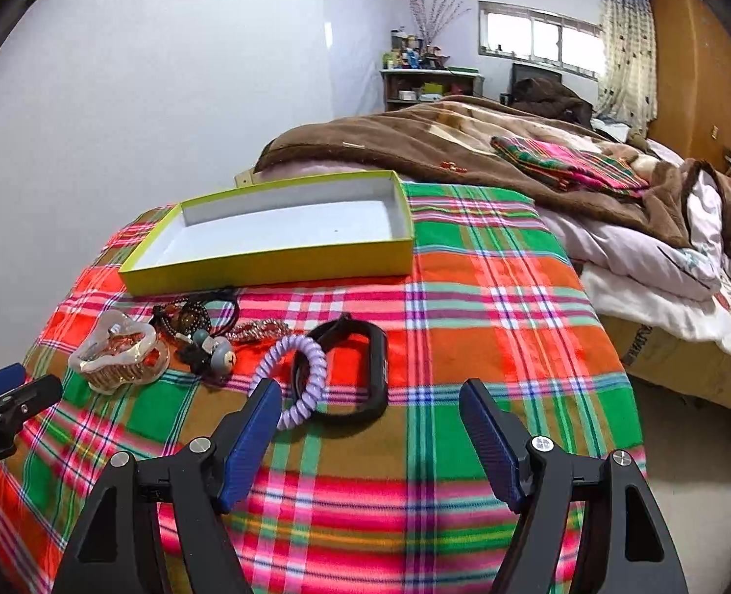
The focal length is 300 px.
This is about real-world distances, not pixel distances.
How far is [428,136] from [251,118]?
899 millimetres

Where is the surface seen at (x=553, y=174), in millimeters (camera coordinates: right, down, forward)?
(370, -246, 477)

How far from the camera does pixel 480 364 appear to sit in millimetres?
165

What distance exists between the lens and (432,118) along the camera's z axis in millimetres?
713

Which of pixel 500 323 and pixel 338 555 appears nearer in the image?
pixel 338 555

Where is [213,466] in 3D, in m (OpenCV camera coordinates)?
(-0.042, 0.046, 0.065)

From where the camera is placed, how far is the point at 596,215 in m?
0.38

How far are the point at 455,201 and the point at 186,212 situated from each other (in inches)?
13.33

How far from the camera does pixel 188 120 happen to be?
0.81 metres

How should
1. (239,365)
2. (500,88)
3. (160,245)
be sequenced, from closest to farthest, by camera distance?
(239,365)
(160,245)
(500,88)

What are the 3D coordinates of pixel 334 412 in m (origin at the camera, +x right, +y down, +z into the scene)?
(-0.017, 0.062, 0.153)

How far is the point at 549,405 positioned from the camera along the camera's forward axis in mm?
139

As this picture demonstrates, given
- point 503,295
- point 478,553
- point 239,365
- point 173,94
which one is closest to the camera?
point 478,553

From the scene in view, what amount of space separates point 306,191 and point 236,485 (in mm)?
320

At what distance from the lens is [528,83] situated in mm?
1515

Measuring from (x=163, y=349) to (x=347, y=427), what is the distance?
0.14 meters

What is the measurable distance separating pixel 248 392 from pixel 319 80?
1.72 meters

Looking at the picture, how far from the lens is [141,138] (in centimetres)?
68.0

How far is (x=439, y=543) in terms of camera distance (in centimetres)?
9.6

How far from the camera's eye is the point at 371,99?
1835 mm

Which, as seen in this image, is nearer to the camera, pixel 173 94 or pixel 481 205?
pixel 481 205

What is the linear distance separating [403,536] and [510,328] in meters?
0.14

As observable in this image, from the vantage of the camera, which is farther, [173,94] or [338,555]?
[173,94]
